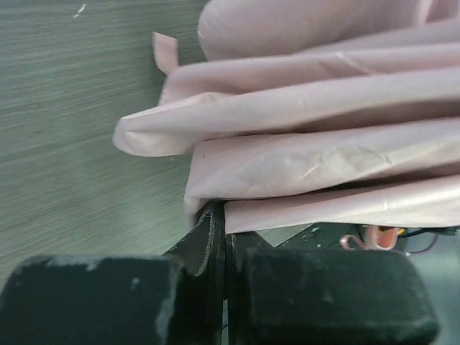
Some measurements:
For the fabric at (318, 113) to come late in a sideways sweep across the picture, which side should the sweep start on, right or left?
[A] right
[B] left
[B] left
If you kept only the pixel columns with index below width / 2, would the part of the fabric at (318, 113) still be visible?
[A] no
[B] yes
[A] no
